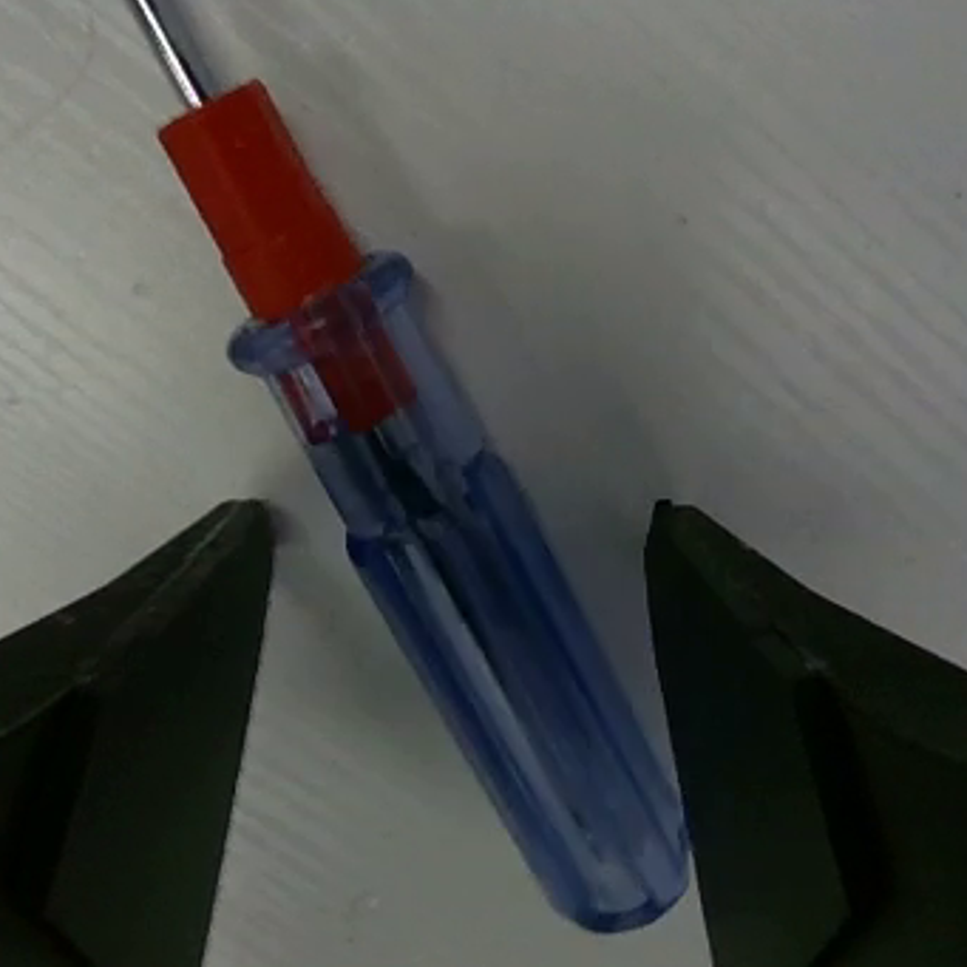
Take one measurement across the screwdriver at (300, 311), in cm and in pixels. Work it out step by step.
Real size ≈ 2.3 cm
Endpoints: (228, 348), (403, 259)
Apparent size = sqrt((403 - 228)^2 + (348 - 259)^2) = 196 px
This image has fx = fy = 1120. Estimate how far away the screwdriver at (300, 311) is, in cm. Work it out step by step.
Depth = focal length * real size / apparent size = 1120 * 2.3 / 196 = 13.1 cm
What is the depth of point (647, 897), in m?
0.14
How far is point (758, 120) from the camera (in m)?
0.14
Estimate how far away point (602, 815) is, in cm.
14.2
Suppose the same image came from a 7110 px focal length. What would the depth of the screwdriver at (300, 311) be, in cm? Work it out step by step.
Depth = focal length * real size / apparent size = 7110 * 2.3 / 196 = 83.4 cm
